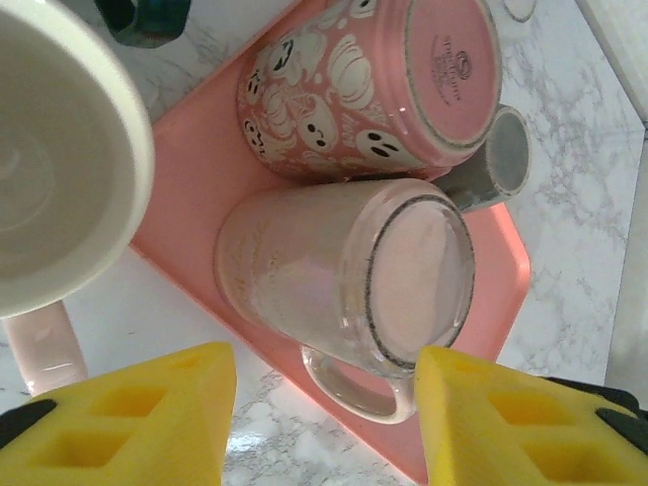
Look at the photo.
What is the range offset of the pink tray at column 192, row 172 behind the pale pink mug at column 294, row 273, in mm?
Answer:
It's 48 mm farther away.
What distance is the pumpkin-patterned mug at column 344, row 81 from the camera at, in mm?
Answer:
The pumpkin-patterned mug at column 344, row 81 sits about 161 mm away.
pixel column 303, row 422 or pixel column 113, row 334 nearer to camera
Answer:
Pixel column 113, row 334, it seems.
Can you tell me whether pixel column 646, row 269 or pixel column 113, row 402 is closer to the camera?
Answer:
Pixel column 113, row 402 sits closer.
